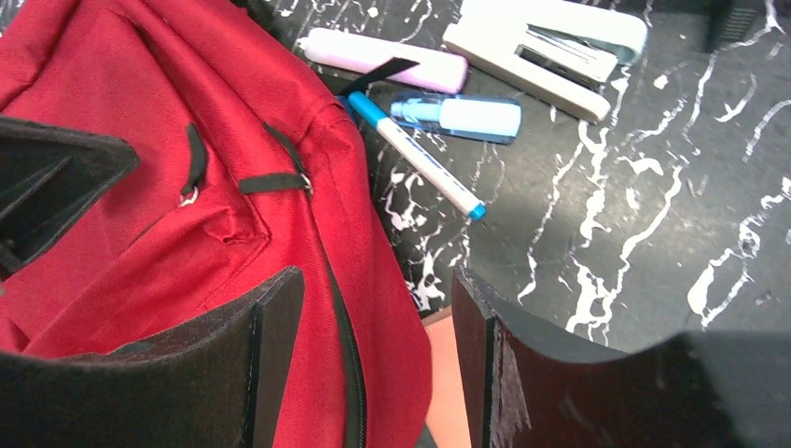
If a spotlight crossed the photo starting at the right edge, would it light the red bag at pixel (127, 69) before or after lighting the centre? after
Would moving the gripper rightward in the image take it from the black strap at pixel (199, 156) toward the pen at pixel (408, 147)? yes
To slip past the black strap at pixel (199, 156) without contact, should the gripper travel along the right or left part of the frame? right
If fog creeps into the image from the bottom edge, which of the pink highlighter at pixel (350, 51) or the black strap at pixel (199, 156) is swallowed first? the black strap
